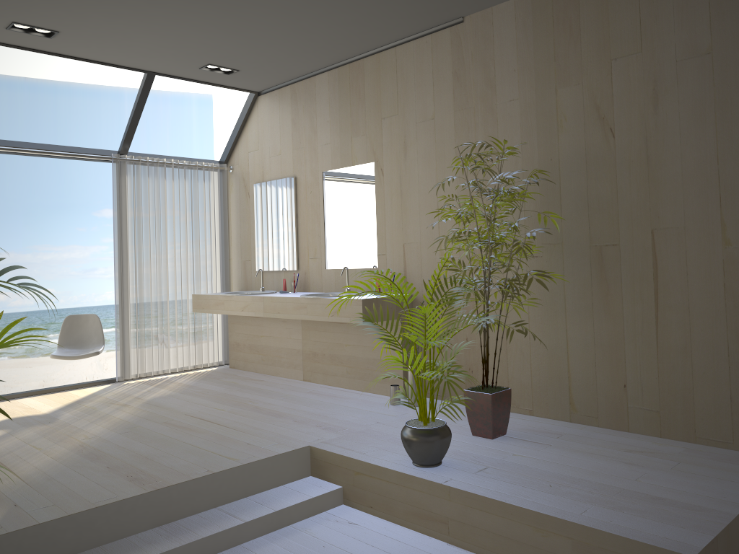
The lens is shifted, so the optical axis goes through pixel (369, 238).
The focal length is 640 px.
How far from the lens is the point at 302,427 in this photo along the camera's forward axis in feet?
13.3

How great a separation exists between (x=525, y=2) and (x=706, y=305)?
7.22 ft

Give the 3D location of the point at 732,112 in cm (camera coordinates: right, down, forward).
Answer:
(188, -65, 331)

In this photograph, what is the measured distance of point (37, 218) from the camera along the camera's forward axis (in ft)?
48.3

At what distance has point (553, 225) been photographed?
159 inches

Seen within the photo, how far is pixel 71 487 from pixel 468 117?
330 cm

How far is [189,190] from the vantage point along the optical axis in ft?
20.9

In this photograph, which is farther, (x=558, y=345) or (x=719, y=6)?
(x=558, y=345)

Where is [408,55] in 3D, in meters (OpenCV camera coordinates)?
(0.30, -1.41, 4.93)

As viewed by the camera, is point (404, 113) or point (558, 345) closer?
point (558, 345)

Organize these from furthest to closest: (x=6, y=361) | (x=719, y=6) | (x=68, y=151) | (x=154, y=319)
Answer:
(x=6, y=361), (x=154, y=319), (x=68, y=151), (x=719, y=6)

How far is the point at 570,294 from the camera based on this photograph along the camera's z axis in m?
3.96

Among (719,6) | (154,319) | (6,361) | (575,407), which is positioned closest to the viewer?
(719,6)

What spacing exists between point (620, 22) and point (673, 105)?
614 millimetres

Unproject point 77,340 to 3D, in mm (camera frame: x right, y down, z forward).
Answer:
(-2454, 853, 5370)

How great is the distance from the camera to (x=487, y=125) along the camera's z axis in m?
4.40

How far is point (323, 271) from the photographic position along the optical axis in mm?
5650

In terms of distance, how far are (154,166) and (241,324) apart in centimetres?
175

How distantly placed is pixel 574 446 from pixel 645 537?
1.13 meters

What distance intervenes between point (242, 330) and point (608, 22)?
429 cm

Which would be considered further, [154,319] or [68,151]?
[154,319]

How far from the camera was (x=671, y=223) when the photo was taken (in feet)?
11.6

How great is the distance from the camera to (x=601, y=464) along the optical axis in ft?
10.3
